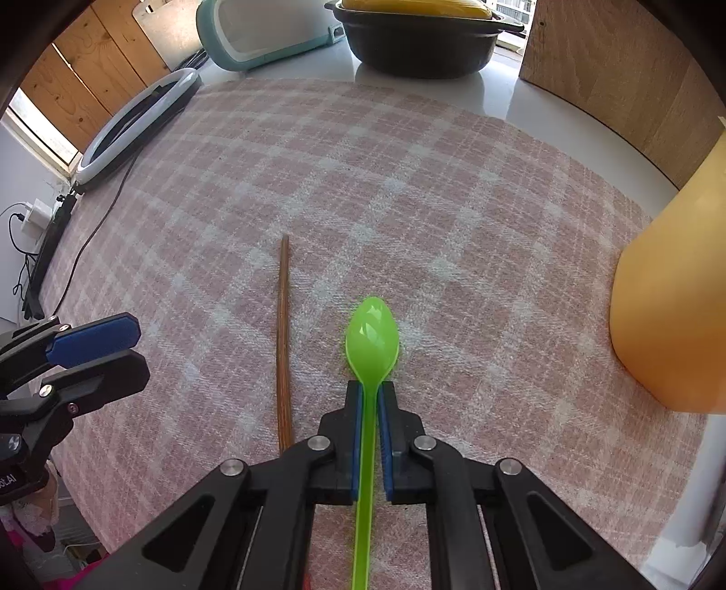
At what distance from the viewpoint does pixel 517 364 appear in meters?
0.123

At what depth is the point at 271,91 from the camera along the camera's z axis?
0.204 m

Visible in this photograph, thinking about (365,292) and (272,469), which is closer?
(272,469)

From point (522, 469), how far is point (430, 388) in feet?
0.214

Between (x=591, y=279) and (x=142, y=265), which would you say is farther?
(x=142, y=265)

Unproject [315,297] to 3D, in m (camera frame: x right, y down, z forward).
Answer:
(-0.026, -0.009, 0.142)

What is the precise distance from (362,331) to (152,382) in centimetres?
14.5

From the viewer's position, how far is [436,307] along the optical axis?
0.134m

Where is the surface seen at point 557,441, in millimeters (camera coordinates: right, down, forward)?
(101, 66, 109)

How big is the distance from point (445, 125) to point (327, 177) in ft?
0.326

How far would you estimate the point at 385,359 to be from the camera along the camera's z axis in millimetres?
124

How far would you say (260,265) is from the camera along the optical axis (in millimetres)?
151

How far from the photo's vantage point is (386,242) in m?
0.146

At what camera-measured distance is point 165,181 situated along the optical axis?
0.616 ft

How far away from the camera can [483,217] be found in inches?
5.66

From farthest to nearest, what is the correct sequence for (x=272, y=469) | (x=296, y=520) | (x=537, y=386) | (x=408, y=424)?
(x=537, y=386) → (x=408, y=424) → (x=272, y=469) → (x=296, y=520)

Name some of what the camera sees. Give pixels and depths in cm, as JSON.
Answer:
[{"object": "pink checked cloth", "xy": [408, 204], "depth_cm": 15.0}, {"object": "green plastic spoon", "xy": [372, 338], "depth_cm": 12.5}, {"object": "brown chopstick", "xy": [284, 336], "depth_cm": 13.7}]

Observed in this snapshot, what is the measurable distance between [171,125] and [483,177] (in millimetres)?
353
